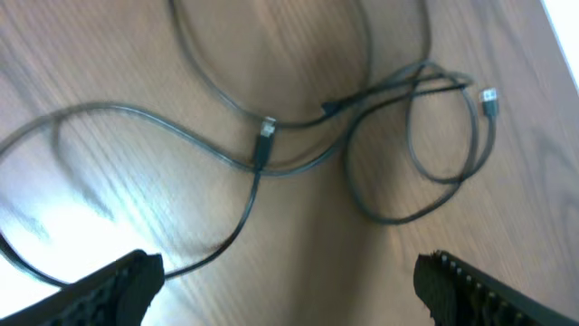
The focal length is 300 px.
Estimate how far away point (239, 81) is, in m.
0.26
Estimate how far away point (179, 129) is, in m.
0.24
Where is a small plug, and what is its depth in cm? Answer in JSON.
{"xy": [489, 100], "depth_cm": 34.0}
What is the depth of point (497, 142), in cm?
35.0
